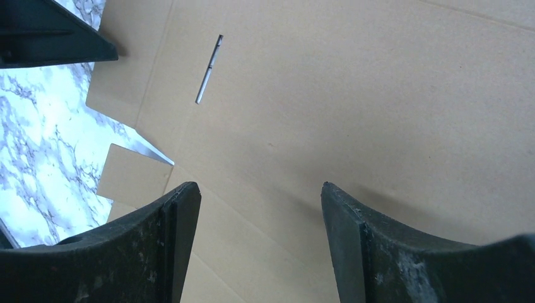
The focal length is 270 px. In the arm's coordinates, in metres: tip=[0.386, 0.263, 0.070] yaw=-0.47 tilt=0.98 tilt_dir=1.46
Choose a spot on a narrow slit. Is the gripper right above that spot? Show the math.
Narrow slit: at (209, 69)
Spot straight below the gripper: (297, 180)
Offset right in the picture ~ -0.078 m
Offset up in the picture ~ 0.092 m
Picture right, in the arm's axes = (cos(yaw), sin(yaw)) = (cos(-0.47), sin(-0.47)) = (0.892, -0.453)
Picture up, in the arm's axes = (-sin(yaw), cos(yaw)) = (0.453, 0.892)
Move = offset right * picture right + offset up * picture up = -0.078 * (0.892, -0.453) + 0.092 * (0.453, 0.892) = (-0.028, 0.117) m
New position = tip + move = (0.386, 0.263) + (-0.028, 0.117) = (0.358, 0.380) m
Distance to move = sqrt((-0.028)**2 + 0.117**2) = 0.120 m
Lined up (within 0.02 m)? 0.120 >= 0.02, so no
